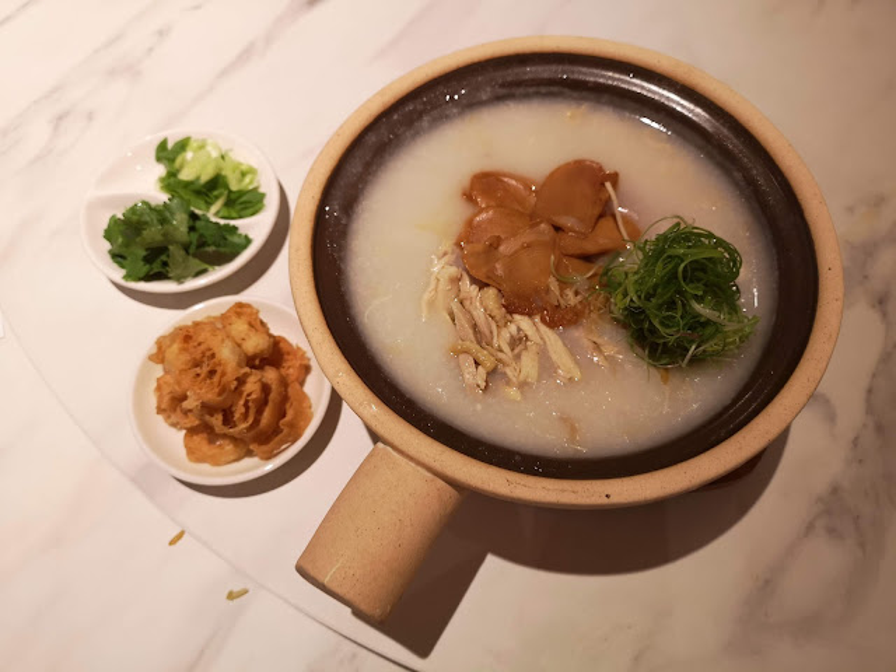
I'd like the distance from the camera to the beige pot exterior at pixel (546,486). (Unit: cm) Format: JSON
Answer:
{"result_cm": 34.9}
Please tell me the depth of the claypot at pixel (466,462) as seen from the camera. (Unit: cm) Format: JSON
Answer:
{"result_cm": 35.4}
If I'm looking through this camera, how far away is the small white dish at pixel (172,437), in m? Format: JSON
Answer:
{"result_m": 0.453}
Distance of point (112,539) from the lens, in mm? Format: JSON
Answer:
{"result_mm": 442}
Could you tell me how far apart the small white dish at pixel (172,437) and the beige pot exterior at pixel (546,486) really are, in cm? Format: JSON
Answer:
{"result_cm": 19.6}
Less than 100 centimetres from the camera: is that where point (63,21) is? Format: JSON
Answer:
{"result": true}
